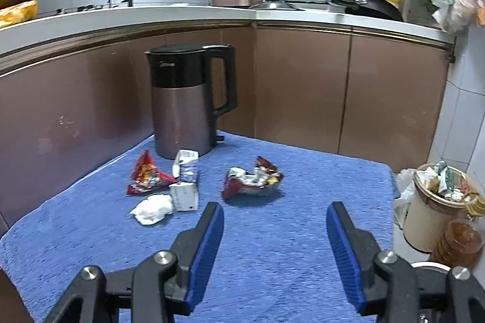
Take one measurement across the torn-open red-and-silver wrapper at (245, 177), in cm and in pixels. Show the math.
Real span ≈ 10.3 cm
Edge pixels: (224, 180), (283, 174)
Span in pixels = √((283 − 224)² + (180 − 174)²) = 59 px
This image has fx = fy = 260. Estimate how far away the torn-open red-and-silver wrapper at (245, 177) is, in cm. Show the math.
Depth = focal length × real span / span in pixels = 260 × 10.3 / 59 = 45.4 cm
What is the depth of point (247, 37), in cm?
111.0
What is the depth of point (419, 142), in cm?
110.3
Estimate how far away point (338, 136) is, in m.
1.235
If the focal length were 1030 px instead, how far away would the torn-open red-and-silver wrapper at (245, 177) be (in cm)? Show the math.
Depth = focal length × real span / span in pixels = 1030 × 10.3 / 59 = 179.8 cm
